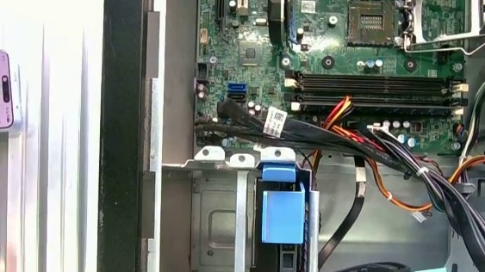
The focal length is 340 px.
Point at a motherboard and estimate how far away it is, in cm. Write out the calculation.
Position in the image: (295, 39)
Edges: (197, 56), (464, 60)
Apparent size = sqrt((464 - 197)**2 + (60 - 56)**2) = 267 px
Actual size ~ 24.2 cm
Depth = focal length * actual size / apparent size = 340 * 24.2 / 267 = 30.8 cm
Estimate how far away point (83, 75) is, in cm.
32.9
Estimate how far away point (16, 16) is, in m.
0.327
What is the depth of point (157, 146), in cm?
16.2
